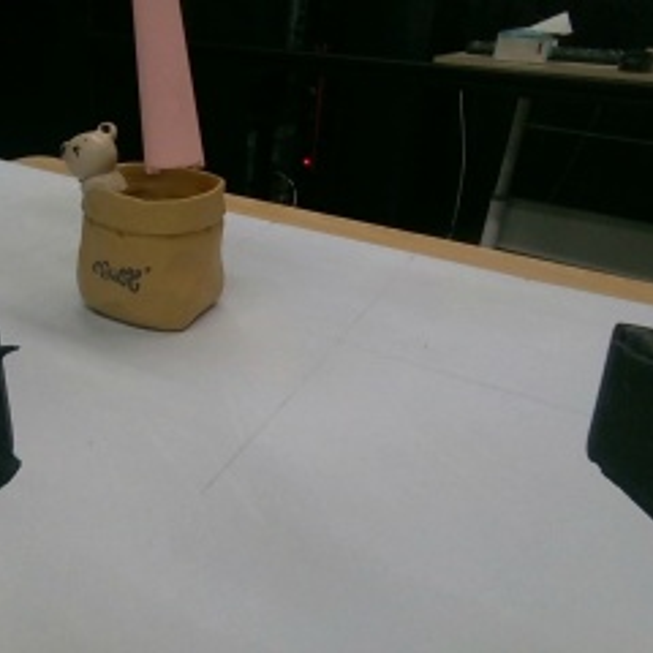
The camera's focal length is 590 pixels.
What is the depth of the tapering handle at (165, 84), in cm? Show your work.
Real span ≈ 2.5 cm
Edges: (140, 86), (192, 82)
Apparent span = √((192 - 140)² + (86 - 82)²) = 52 px
Depth = focal length · real span / apparent span = 590 · 2.5 / 52 = 28.4 cm
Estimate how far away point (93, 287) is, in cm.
33.1
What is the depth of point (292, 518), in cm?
21.5
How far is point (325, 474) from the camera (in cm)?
23.5
